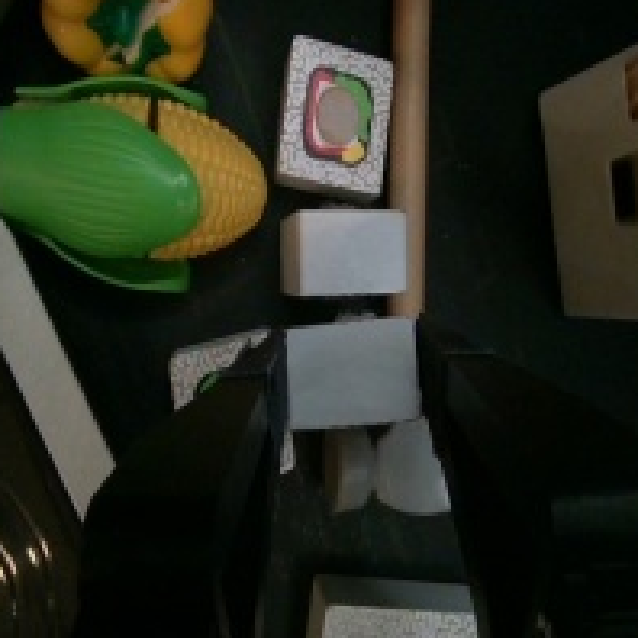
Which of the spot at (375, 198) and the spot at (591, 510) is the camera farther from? spot at (375, 198)
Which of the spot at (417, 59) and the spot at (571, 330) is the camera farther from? spot at (571, 330)
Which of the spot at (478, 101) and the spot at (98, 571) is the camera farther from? spot at (478, 101)
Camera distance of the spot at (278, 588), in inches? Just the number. 7.9
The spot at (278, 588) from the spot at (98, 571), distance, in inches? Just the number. 5.5
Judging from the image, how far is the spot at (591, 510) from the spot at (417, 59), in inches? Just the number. 5.9
